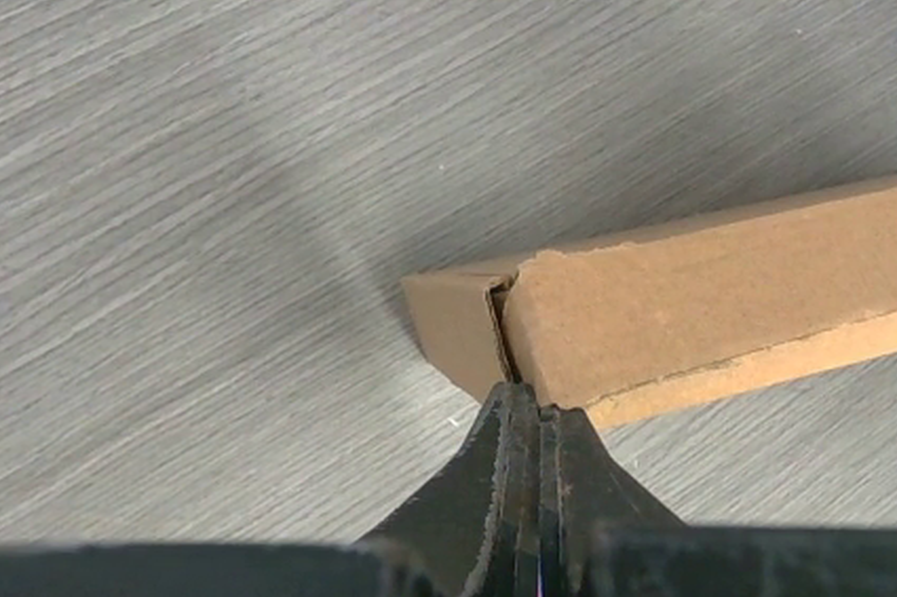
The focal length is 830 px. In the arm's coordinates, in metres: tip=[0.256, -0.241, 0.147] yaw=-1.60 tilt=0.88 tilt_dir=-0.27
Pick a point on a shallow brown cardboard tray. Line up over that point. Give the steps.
Shallow brown cardboard tray: pixel (625, 328)
Spot straight below the gripper: (449, 361)
Offset right in the image ≈ 0.014 m
Offset up in the image ≈ 0.014 m
Image right, in the arm's axes = (cos(yaw), sin(yaw)) = (cos(-1.60), sin(-1.60)) = (-0.029, -1.000)
Image up, in the arm's axes = (-sin(yaw), cos(yaw)) = (1.000, -0.029)
Move = offset right × image right + offset up × image up = 0.014 × (-0.029, -1.000) + 0.014 × (1.000, -0.029) = (0.014, -0.014) m
New position = tip + move = (0.256, -0.241) + (0.014, -0.014) = (0.270, -0.255) m
Length of the move = √(0.014² + (-0.014)²) = 0.01980 m
Already lined up (within 0.02 m)? 0.01980 < 0.02, so yes
